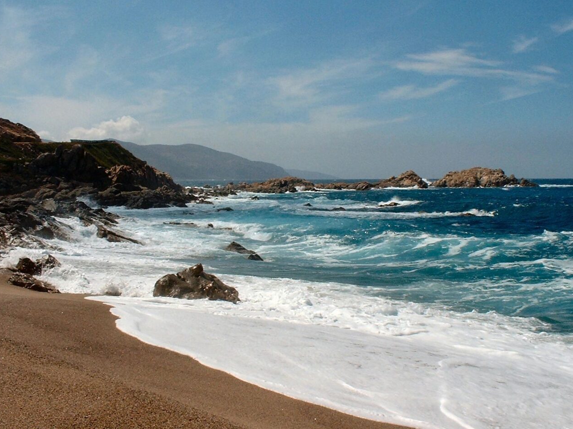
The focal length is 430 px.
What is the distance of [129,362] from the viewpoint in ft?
17.1

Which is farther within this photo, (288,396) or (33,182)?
(33,182)

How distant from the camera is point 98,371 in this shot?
466 cm

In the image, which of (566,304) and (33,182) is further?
(33,182)

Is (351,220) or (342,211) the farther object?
(342,211)

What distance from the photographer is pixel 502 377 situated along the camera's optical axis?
6.46 m

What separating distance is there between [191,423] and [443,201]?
62619mm

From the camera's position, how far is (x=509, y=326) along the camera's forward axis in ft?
32.0

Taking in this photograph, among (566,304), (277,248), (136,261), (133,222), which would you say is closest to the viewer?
(566,304)

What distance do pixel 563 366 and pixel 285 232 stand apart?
22448mm

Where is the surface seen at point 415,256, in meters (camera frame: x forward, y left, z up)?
(20.24, -6.15, -2.01)

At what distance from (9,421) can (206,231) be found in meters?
26.1

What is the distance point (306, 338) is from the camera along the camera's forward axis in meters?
7.37

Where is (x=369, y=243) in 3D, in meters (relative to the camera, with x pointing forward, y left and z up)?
(23.78, -4.66, -1.65)

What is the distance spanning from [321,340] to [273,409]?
2.99m

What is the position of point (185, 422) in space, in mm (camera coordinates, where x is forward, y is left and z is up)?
(3708, 857, -1780)

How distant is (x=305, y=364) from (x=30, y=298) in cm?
491

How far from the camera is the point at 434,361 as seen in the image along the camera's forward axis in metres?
6.90

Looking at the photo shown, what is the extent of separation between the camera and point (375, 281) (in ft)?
48.9

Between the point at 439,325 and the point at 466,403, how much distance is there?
4.16 m

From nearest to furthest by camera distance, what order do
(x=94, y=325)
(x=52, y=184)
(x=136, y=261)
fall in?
(x=94, y=325) < (x=136, y=261) < (x=52, y=184)

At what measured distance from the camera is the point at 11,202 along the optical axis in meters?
23.2

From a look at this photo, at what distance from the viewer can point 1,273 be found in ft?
33.3
